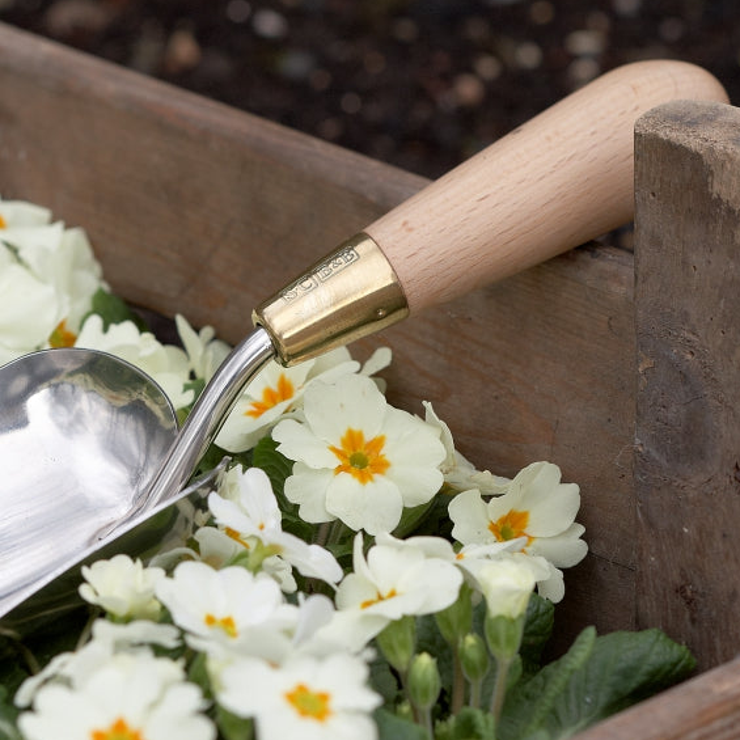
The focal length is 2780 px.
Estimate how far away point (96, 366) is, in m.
0.689
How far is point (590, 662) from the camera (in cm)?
61.9
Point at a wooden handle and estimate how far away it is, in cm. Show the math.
Position in the image: (532, 186)
Endpoints: (398, 278), (705, 71)
Size in the image = sqrt((705 - 398)^2 + (278 - 71)^2) = 370 px
Actual size: about 8.7 cm
Distance = focal length * actual size / size in the image = 2780 * 8.7 / 370 = 65.4 cm
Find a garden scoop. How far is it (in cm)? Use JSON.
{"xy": [109, 439], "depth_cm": 68.6}
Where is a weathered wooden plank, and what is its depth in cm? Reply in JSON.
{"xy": [254, 236], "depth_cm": 75.0}
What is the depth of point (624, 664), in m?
0.618
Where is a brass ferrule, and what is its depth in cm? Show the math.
Position in the image: (334, 303)
Endpoints: (270, 338), (392, 270)
Size in the image = sqrt((392 - 270)^2 + (338 - 270)^2) = 140 px
Actual size: about 3.3 cm
Distance = focal length * actual size / size in the image = 2780 * 3.3 / 140 = 65.5 cm
